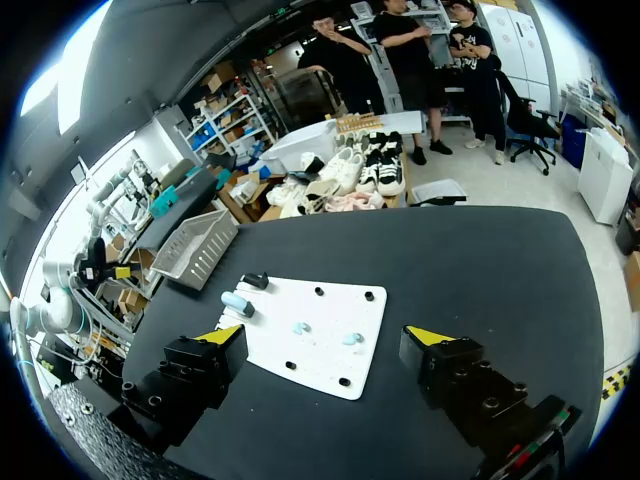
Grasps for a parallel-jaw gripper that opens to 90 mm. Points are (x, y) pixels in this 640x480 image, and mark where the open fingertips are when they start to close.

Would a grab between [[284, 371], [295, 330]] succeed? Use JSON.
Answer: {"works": false, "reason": "finger_hits_object"}

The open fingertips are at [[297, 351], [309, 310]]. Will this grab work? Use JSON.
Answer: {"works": true}

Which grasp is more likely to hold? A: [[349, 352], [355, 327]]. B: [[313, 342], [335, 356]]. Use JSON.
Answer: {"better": "A", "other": "misses"}

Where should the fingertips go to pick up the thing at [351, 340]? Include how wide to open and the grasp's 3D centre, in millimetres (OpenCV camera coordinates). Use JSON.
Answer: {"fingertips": [[352, 327], [352, 352]], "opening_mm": 36, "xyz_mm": [36, 114, 252]}

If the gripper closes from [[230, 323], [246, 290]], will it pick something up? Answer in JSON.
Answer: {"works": true}

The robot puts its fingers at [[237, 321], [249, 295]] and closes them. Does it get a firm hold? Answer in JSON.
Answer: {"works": true}

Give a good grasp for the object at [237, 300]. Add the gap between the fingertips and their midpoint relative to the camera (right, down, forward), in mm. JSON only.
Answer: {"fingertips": [[235, 318], [247, 296]], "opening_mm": 46, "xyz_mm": [-145, 99, 339]}

